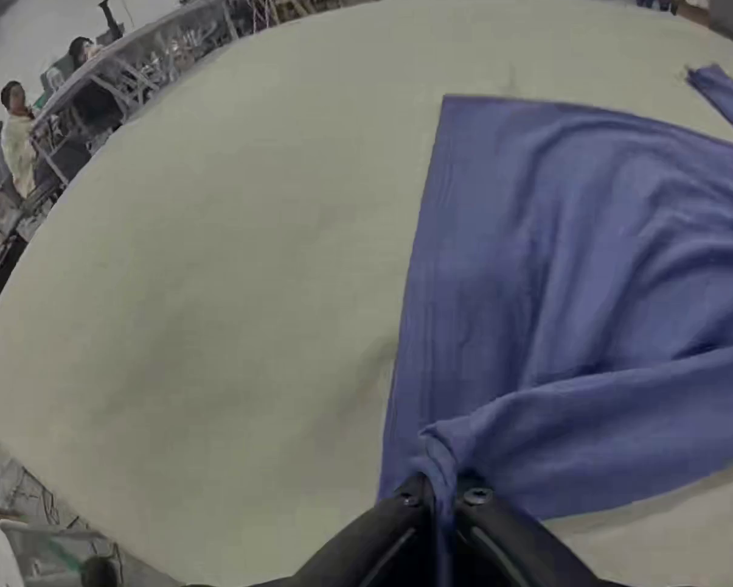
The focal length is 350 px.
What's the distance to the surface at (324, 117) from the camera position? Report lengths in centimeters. about 37.7 cm
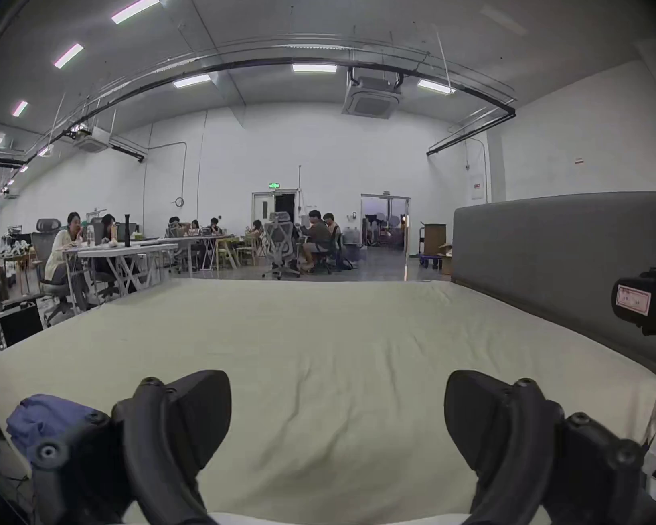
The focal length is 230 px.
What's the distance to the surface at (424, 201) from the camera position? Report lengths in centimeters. about 731.8 cm
